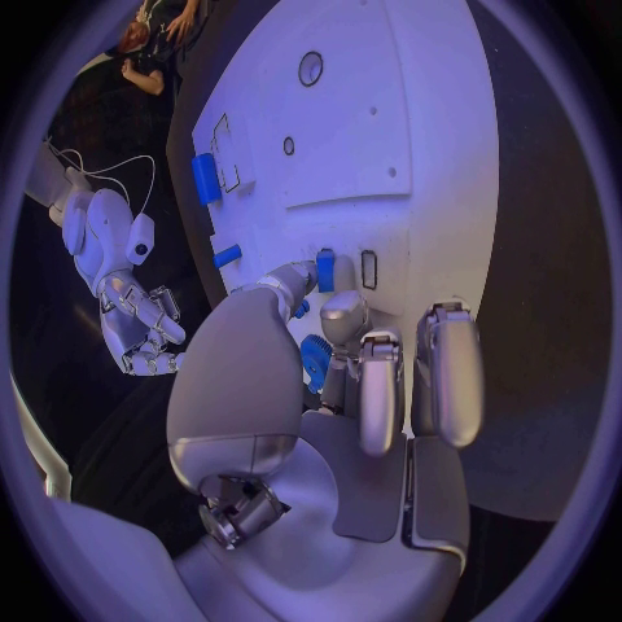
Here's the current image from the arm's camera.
Input: Which is closest to the camera between the spot at [393, 195] and the spot at [266, 152]?
Output: It's the spot at [393, 195].
Input: The spot at [305, 325] farther than the spot at [287, 182] by?
Output: 0.081 metres, approximately.
Input: The spot at [242, 170] and the spot at [417, 188]: which is further from the camera?
Output: The spot at [242, 170] lies farther out.
Input: Distance of the spot at [305, 325] relative to the spot at [417, 188]?
Output: Approximately 0.165 metres.
Input: What's the camera depth reading for the spot at [214, 276]?
Output: It's 0.411 metres away.
